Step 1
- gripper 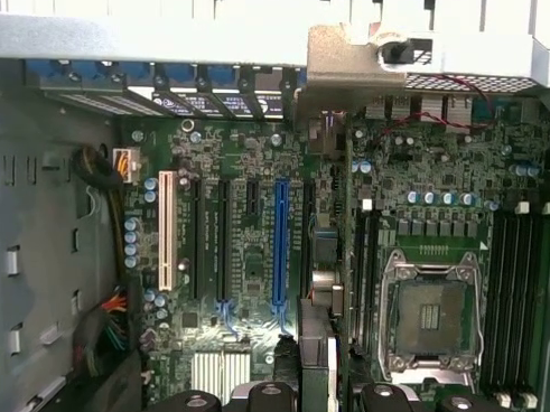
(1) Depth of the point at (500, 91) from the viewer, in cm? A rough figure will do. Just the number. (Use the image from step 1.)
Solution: 27
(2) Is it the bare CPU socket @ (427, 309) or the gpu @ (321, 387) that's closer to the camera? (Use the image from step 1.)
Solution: gpu
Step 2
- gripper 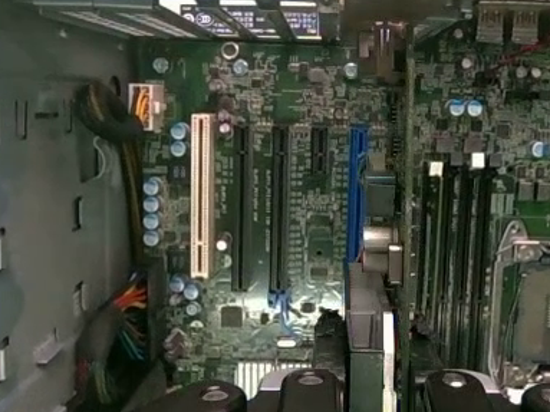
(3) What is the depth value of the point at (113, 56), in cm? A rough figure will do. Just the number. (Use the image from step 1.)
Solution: 17
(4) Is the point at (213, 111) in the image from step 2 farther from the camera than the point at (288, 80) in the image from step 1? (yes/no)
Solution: Yes.
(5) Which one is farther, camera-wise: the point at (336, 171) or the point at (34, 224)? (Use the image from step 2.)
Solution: point at (336, 171)
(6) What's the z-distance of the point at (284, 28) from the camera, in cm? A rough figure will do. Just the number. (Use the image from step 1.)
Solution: 17
